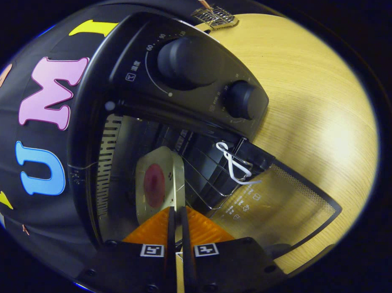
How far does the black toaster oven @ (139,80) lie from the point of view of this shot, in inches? 2.3
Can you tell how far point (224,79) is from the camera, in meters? 0.090
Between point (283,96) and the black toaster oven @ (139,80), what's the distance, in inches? 7.4
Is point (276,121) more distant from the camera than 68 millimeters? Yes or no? yes
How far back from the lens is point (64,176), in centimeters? 40.4
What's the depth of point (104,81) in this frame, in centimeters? 4.8
